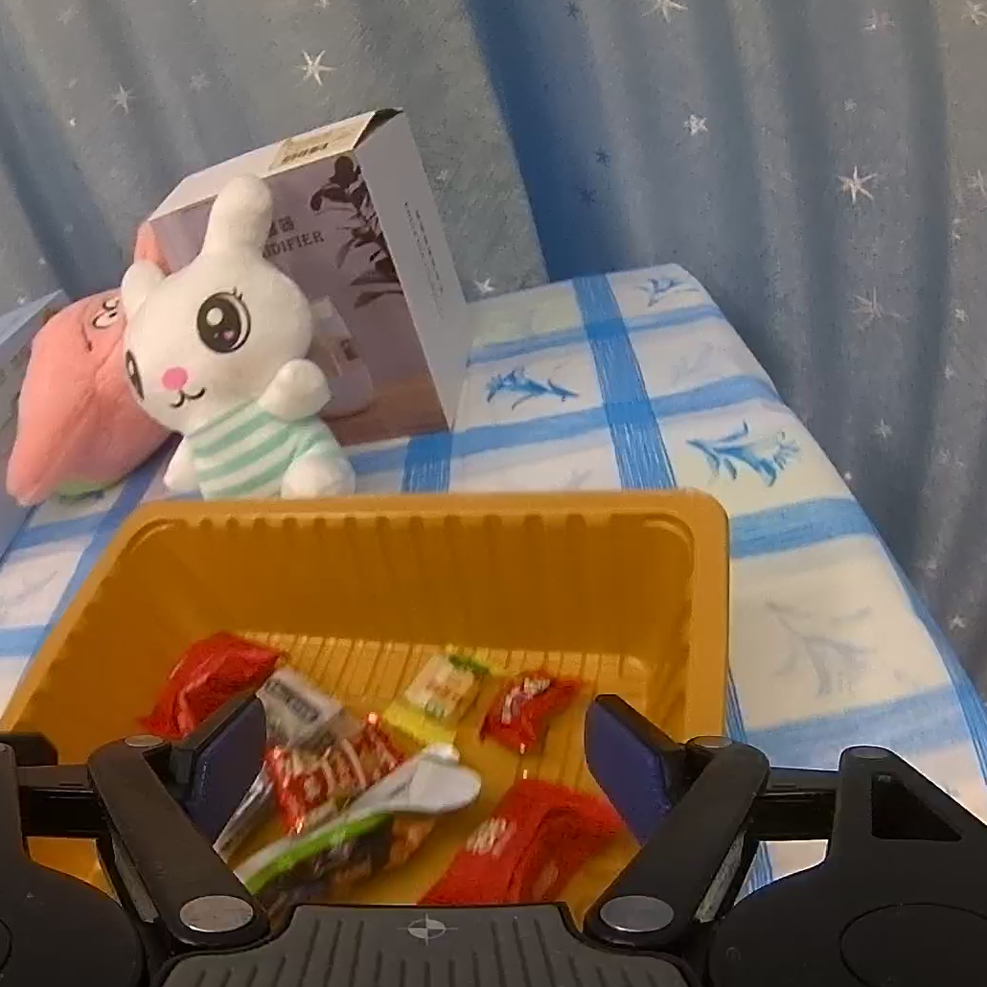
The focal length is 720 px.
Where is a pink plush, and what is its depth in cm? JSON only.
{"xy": [83, 428], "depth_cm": 44.5}
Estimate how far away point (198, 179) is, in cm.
38.6
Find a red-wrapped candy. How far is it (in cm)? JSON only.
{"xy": [222, 666], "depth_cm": 29.5}
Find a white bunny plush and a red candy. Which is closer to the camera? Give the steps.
White bunny plush: pixel (217, 337), depth ≈ 32.8 cm
Red candy: pixel (525, 704), depth ≈ 25.5 cm
Compare the depths: 25.5 < 32.8
Answer: red candy
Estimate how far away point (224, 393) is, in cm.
34.1
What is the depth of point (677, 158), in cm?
48.3
